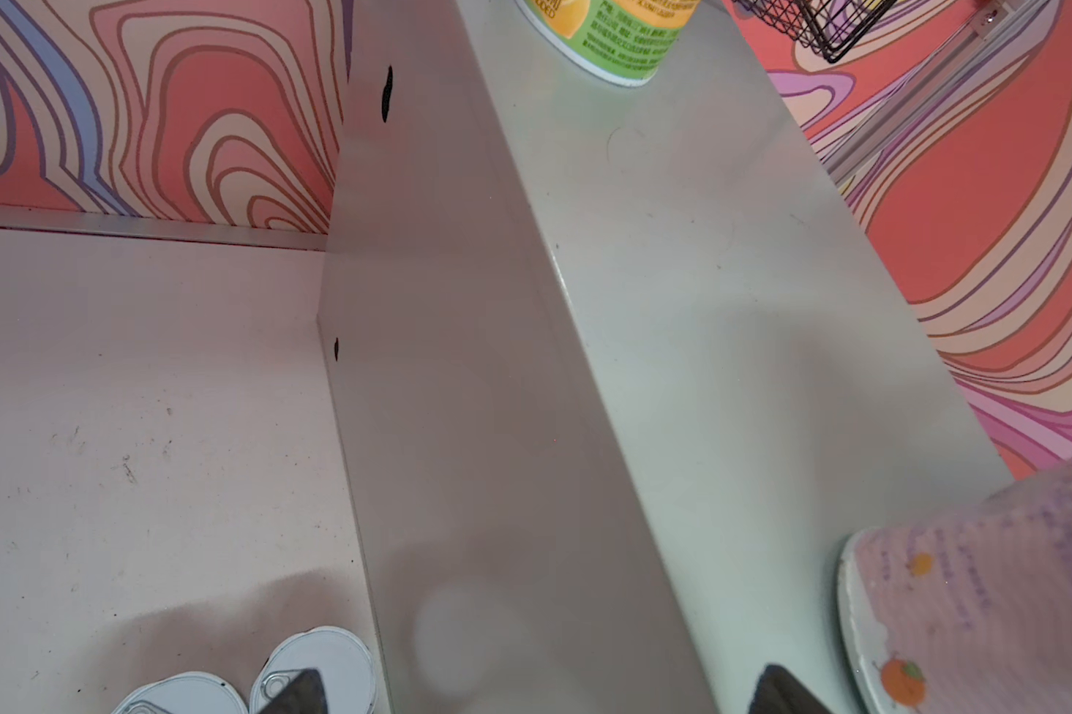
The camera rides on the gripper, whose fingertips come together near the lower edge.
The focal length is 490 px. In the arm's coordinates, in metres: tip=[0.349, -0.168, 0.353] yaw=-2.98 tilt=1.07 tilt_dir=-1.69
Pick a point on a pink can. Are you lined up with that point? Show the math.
Pink can: at (1037, 615)
Going straight down, the gripper lands at: (533, 704)
Offset right in the picture ≈ 0.089 m
Offset up in the picture ≈ 0.014 m
Picture right, in the arm's axes = (cos(yaw), sin(yaw)) = (cos(-2.98), sin(-2.98)) = (-0.987, -0.161)
Picture up, in the arm's axes = (-sin(yaw), cos(yaw)) = (0.161, -0.987)
Move = offset right × picture right + offset up × picture up = 0.089 × (-0.987, -0.161) + 0.014 × (0.161, -0.987) = (-0.086, -0.028) m
Target = tip + move = (0.349, -0.168) + (-0.086, -0.028) = (0.263, -0.196) m
Length of the move = √((-0.086)² + (-0.028)²) = 0.090 m
Lined up (within 0.02 m)? 0.090 ≥ 0.02, so no
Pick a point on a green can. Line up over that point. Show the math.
Green can: at (613, 30)
Going straight down, the gripper lands at: (533, 704)
Offset right in the picture ≈ 0.019 m
Offset up in the picture ≈ 0.207 m
Picture right, in the arm's axes = (cos(yaw), sin(yaw)) = (cos(-2.98), sin(-2.98)) = (-0.987, -0.161)
Picture up, in the arm's axes = (-sin(yaw), cos(yaw)) = (0.161, -0.987)
Move = offset right × picture right + offset up × picture up = 0.019 × (-0.987, -0.161) + 0.207 × (0.161, -0.987) = (0.015, -0.207) m
Target = tip + move = (0.349, -0.168) + (0.015, -0.207) = (0.364, -0.375) m
Length of the move = √(0.015² + (-0.207)²) = 0.208 m
Lined up before moving (within 0.02 m)? 0.208 ≥ 0.02, so no
